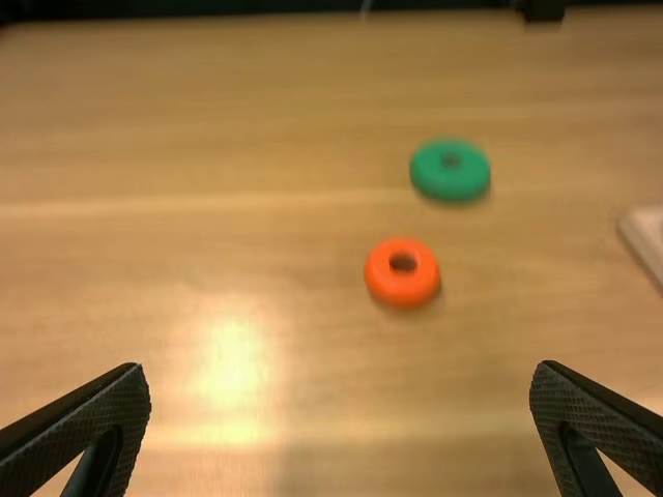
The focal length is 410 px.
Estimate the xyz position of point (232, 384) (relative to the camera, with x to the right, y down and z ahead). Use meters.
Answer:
(-0.052, 0.070, 0.206)

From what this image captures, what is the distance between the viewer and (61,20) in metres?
0.56

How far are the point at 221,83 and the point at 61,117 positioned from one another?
0.15 metres

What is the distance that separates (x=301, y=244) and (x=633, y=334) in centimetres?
19.8

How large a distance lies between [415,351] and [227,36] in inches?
17.65

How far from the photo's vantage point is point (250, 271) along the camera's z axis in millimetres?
253

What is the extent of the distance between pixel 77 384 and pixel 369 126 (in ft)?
0.93

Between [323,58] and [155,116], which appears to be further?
[323,58]

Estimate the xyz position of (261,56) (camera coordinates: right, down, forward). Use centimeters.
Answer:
(-8.2, -21.3, 45.1)

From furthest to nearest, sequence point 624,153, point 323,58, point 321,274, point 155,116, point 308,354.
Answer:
point 323,58 > point 155,116 > point 624,153 > point 321,274 > point 308,354

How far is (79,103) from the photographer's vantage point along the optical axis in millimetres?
391

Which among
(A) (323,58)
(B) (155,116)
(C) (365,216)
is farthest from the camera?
(A) (323,58)

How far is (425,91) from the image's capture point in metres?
0.40

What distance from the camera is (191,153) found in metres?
0.34

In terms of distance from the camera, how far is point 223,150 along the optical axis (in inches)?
13.24

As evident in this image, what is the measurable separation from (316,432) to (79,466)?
0.473ft

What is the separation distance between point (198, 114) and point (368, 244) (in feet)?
0.72

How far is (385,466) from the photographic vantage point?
180 millimetres

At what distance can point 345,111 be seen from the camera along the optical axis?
1.227ft

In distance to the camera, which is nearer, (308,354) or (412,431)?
(412,431)

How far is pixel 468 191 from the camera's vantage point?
28.0cm

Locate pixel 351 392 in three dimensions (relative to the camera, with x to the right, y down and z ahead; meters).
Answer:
(0.008, 0.073, 0.202)
